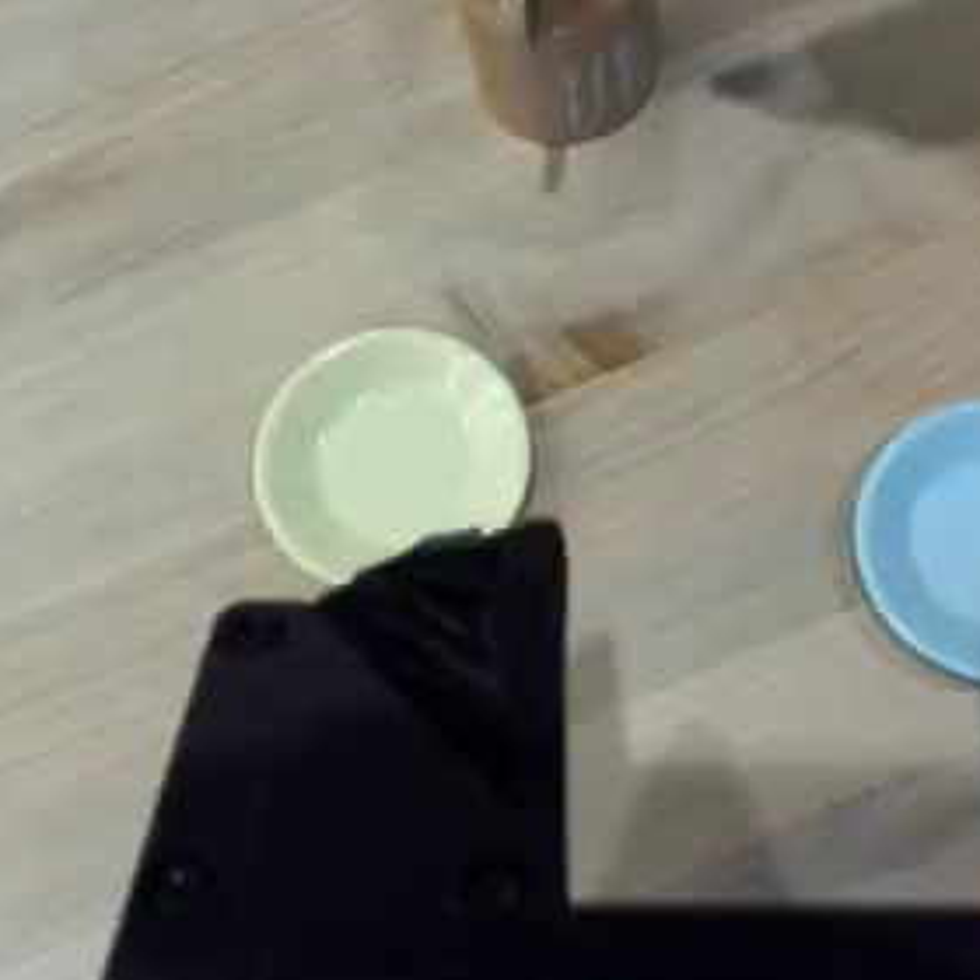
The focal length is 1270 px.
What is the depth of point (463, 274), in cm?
39.0
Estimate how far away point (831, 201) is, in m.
0.389
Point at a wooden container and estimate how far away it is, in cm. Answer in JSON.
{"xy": [561, 71], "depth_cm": 36.2}
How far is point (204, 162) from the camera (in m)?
0.407
